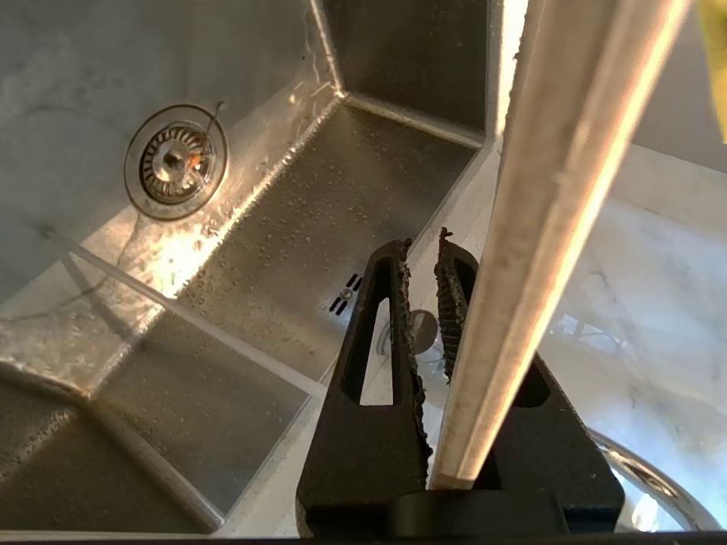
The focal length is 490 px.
**Is it more than 190 mm from the camera to point x=31, y=223? Return a boolean.**
true

**Is it more than 200 mm from the camera to point x=112, y=138? Return a boolean.**
true

**Is it more than 200 mm from the camera to point x=90, y=48? Return a boolean.**
true

**Is it more than 700 mm from the camera to point x=405, y=208? Return a boolean.**
false

**Is it more than 280 mm from the camera to point x=77, y=239? Return a boolean.**
true

